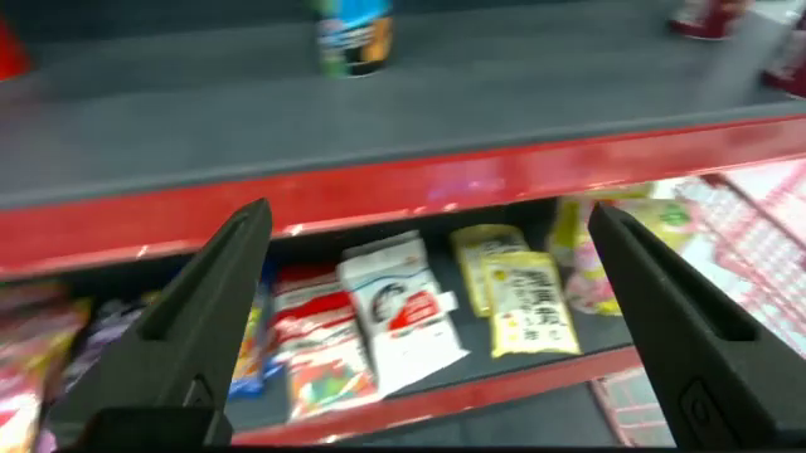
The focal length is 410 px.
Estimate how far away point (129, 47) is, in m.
0.439
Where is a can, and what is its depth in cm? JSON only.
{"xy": [354, 19], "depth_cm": 34.0}
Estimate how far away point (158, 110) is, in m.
0.337
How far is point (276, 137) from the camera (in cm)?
30.4
